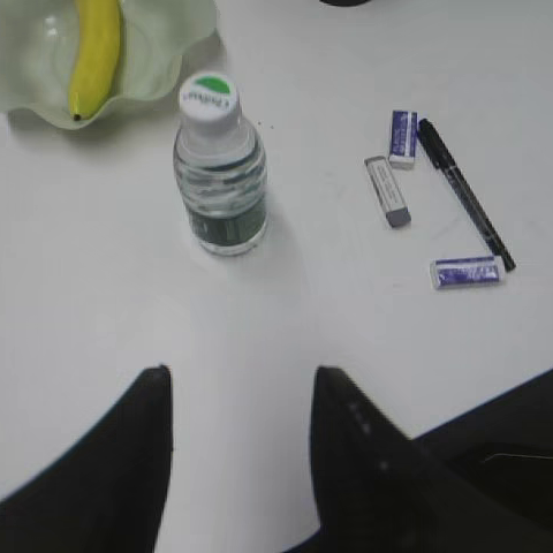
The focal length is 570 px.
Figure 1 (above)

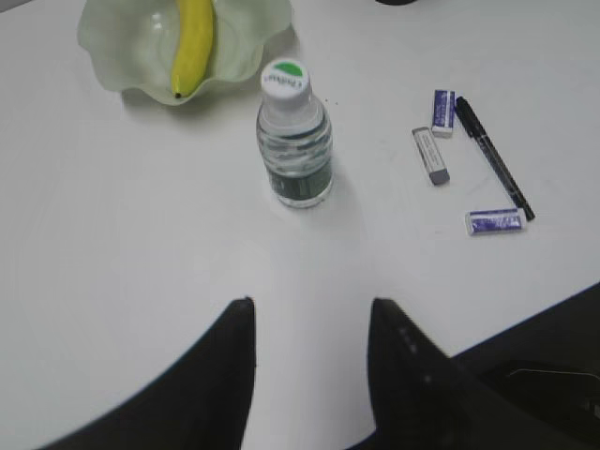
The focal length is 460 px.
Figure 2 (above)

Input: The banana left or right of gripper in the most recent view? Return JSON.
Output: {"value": "left"}
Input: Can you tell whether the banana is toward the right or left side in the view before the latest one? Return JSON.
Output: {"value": "left"}
